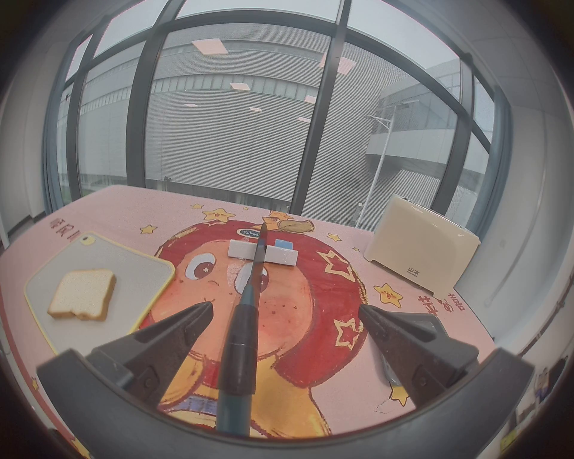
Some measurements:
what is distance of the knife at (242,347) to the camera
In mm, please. About 85 mm.
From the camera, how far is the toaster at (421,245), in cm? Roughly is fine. About 25 cm.
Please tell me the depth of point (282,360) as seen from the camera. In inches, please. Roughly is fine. About 5 in.
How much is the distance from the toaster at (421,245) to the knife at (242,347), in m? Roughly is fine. About 0.35 m.
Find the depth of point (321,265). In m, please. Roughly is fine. About 0.29 m.
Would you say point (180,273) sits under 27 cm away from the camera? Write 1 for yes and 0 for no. 1
